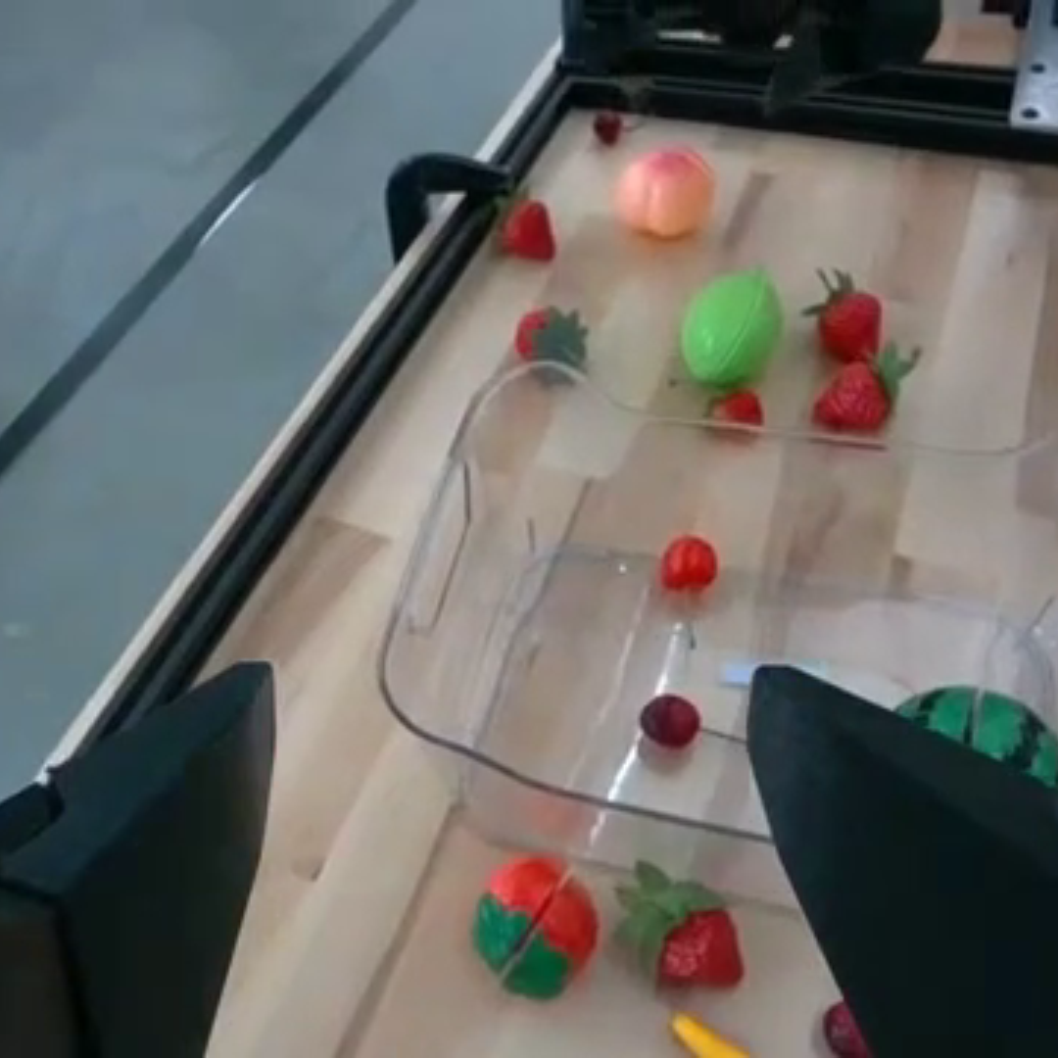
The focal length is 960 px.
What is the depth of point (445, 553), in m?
0.461
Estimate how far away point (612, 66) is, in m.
0.488
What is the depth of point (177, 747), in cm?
8.1
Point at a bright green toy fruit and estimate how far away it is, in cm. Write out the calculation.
Position in the image: (730, 324)
Endpoints: (683, 329), (780, 329)
Size in the image = 780 - 683 = 97 px
True size ≈ 4.7 cm
Depth = focal length * true size / size in the image = 960 * 4.7 / 97 = 46.5 cm
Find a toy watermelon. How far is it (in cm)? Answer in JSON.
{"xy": [980, 718], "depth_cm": 32.7}
